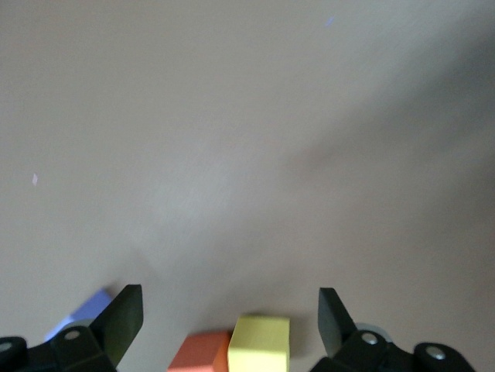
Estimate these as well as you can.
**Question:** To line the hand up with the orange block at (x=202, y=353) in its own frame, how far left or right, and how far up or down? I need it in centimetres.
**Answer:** 4.8 centimetres to the left, then 15.2 centimetres down

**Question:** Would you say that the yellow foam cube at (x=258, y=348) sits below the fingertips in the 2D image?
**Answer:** yes

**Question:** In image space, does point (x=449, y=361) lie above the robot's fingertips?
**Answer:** no

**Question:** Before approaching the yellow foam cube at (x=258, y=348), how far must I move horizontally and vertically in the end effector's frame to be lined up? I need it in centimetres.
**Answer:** 2.0 centimetres to the right, then 12.4 centimetres down

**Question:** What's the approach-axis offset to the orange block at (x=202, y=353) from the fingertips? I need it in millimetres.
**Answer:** 184 millimetres

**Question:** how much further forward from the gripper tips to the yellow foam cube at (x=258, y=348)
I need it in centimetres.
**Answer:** 14.9 centimetres

